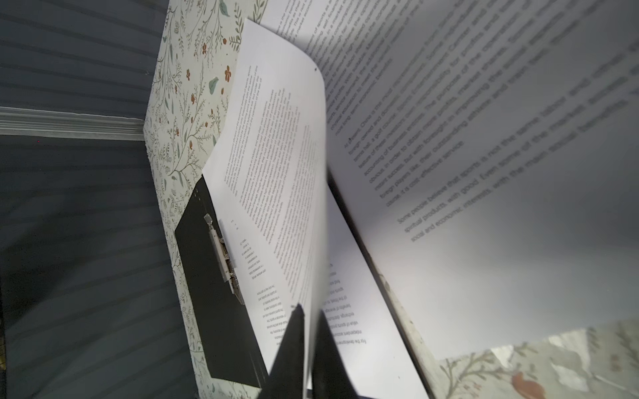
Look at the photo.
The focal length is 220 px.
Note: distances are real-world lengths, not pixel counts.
The distance of pixel (507,322) from pixel (448,320) is about 0.027 m.
Taking depth into account, pixel (342,283) and pixel (346,189) are 0.072 m apart.
The estimated depth of pixel (224,372) from the camera is 0.402 m.
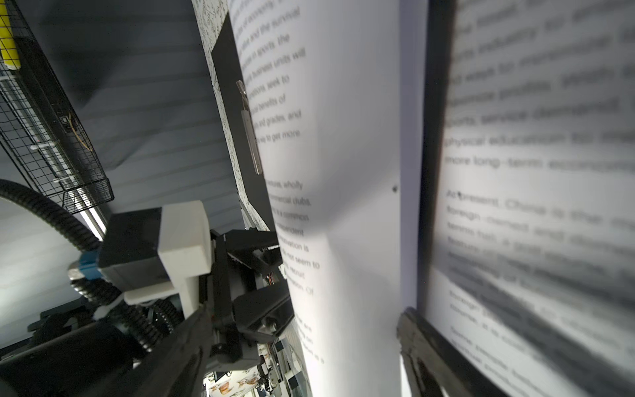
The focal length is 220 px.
The distance of pixel (301,298) from pixel (491,148) is about 0.098 m.
Taking depth into account, pixel (175,344) and pixel (323,283) are 0.058 m apart.
The estimated depth of pixel (175,344) from the camera is 0.070 m.
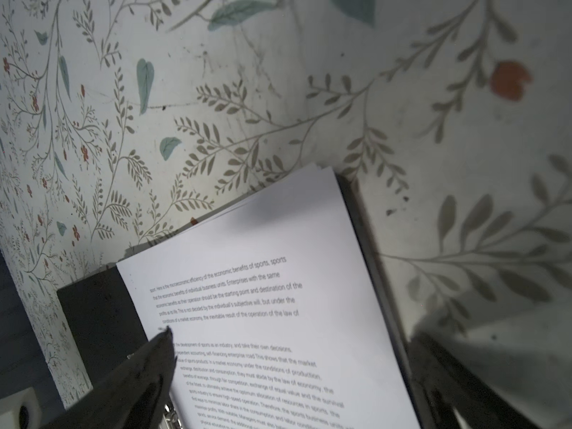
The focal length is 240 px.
The distance of pixel (431,380) from pixel (164,335) is about 0.097 m.
Taking depth into account, pixel (80,142) and pixel (211,119) are 0.173 m apart.
The estimated depth of pixel (80,142) from the camera is 0.220 m.
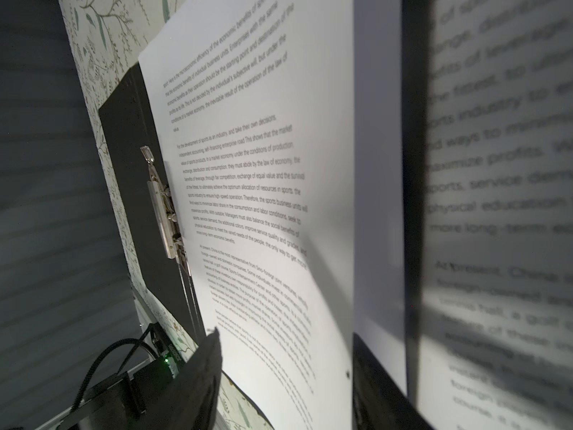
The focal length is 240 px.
The distance of pixel (425,152) from pixel (539,93) is about 0.027 m.
Taking depth into account, pixel (226,405) and pixel (286,364) are 0.195 m apart.
The estimated depth of pixel (286,364) from the camera is 0.166 m.
